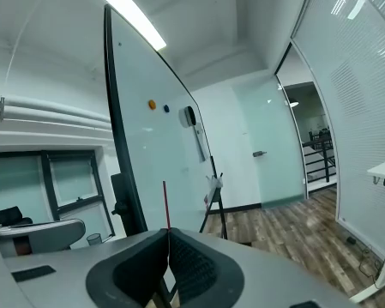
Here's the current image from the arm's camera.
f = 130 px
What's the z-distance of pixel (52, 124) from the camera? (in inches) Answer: 43.2 inches
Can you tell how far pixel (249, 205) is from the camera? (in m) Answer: 2.311 meters
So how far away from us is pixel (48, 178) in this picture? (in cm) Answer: 112.3 centimeters
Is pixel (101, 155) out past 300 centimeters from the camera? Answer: no
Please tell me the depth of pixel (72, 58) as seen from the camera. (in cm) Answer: 140.9 centimeters
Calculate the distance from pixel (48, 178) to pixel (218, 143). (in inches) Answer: 113.0 inches
